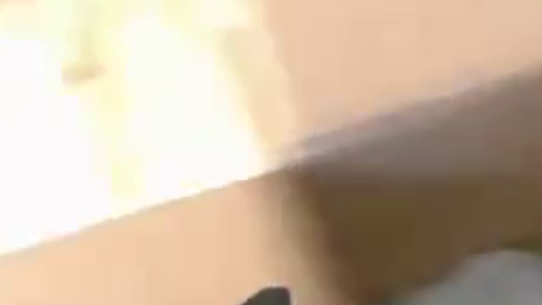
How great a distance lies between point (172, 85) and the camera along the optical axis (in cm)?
50.9

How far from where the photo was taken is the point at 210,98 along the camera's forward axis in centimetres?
49.4

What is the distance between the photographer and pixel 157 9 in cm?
54.2

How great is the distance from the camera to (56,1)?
0.575m

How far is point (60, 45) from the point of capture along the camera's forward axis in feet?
1.815

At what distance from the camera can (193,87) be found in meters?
0.503

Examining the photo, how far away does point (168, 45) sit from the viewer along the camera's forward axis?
524mm
